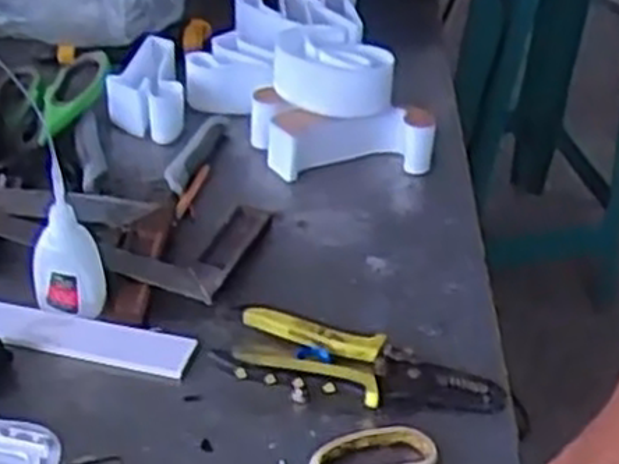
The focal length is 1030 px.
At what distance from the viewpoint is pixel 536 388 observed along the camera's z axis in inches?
63.26

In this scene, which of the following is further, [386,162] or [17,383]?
[386,162]

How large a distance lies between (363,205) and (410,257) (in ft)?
0.249

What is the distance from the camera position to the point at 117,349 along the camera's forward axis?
63.1 cm

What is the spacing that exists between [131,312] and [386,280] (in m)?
0.173

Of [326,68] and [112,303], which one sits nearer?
[112,303]

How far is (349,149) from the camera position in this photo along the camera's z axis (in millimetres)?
800

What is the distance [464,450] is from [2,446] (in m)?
0.255

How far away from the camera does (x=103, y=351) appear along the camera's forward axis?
24.74 inches

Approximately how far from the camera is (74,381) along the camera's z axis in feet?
2.025

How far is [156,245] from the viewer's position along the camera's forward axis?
69.4 cm

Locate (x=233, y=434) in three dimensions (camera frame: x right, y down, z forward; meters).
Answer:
(-0.044, 0.117, 0.590)

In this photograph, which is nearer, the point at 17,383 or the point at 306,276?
the point at 17,383

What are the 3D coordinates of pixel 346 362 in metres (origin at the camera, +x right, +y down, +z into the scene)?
(0.023, 0.080, 0.626)

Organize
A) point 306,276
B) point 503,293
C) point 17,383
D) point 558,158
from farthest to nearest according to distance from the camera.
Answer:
point 558,158
point 503,293
point 306,276
point 17,383

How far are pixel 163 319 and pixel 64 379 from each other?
7.3cm

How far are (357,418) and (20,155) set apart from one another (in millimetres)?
336

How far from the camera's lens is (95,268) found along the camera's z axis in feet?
2.101

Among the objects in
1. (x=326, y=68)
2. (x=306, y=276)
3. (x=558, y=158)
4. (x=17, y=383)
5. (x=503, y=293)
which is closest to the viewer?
(x=17, y=383)

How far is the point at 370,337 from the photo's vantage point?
25.07 inches

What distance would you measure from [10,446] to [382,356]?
23.1 cm

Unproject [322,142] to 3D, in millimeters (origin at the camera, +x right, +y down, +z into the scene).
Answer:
(10, -68, 793)

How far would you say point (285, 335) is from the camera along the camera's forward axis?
2.105ft
